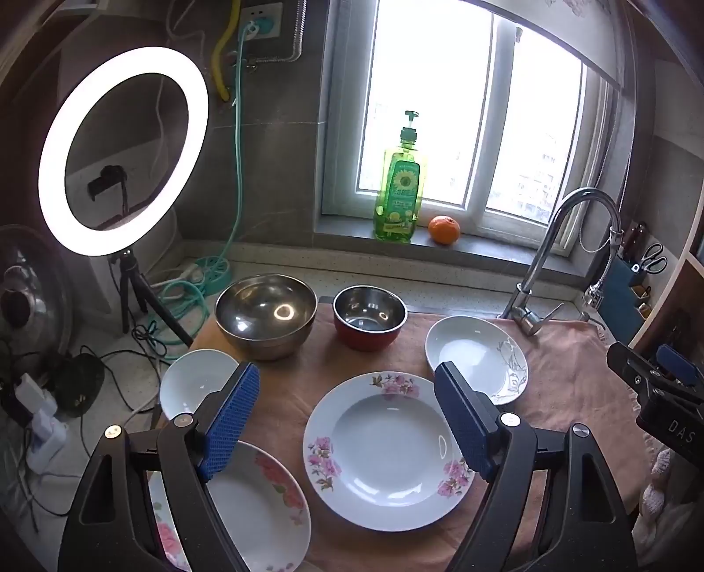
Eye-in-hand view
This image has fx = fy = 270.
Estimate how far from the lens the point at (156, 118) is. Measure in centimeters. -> about 35.0 cm
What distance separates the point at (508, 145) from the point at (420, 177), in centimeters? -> about 33.1 cm
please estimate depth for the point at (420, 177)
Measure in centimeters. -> about 49.0 cm
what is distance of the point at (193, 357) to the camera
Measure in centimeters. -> about 28.8 cm
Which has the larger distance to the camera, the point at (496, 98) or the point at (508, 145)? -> the point at (508, 145)
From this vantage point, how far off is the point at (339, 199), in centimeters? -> about 65.3 cm
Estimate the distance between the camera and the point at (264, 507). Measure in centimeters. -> about 20.7 cm
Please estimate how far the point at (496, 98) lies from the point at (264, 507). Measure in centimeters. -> about 85.5 cm
